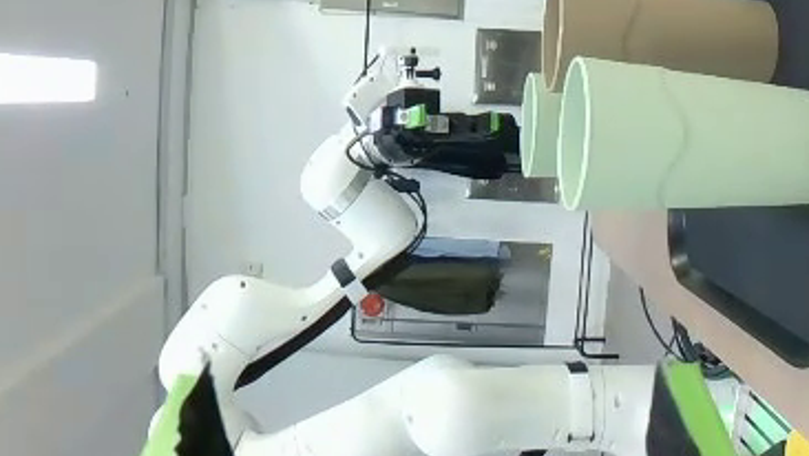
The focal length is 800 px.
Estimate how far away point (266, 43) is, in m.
4.459
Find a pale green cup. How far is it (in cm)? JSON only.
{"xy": [653, 138], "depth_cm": 40.2}
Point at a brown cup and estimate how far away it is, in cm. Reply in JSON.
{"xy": [608, 18], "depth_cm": 50.2}
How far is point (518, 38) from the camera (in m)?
4.342
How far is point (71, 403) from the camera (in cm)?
313.3
